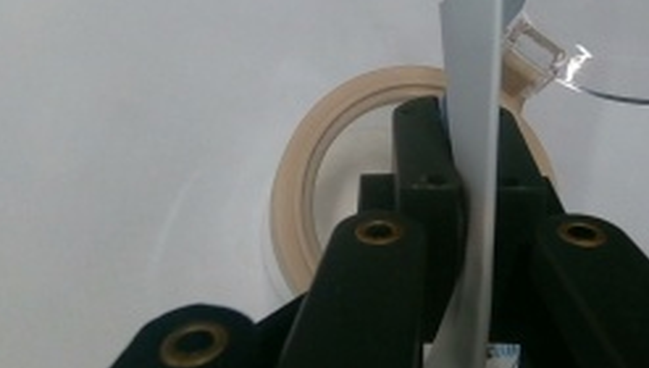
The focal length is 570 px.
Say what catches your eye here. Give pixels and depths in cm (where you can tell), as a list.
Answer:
- beige tape roll (306,177): 15.2 cm
- thin pale packet (479,3)

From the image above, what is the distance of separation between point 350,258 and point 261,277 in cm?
16.8

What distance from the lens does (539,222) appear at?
0.257 feet

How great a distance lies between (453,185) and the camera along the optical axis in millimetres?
86

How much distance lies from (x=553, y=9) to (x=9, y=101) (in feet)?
0.834

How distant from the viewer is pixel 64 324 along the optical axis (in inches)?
8.86

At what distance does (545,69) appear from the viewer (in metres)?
0.150

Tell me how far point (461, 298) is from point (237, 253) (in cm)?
16.1

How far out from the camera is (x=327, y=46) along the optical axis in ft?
0.855

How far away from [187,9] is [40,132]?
0.077 metres

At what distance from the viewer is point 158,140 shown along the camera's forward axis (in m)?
0.242

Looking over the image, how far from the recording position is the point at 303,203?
150 millimetres

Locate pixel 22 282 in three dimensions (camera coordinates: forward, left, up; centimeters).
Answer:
(22.6, 10.8, -3.6)

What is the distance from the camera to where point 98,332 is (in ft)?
0.742

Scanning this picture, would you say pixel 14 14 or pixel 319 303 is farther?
pixel 14 14

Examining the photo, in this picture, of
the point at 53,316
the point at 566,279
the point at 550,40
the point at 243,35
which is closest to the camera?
the point at 566,279

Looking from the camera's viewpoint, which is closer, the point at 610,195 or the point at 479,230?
the point at 479,230

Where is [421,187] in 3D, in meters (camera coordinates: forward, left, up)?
(0.086, -0.015, -0.001)
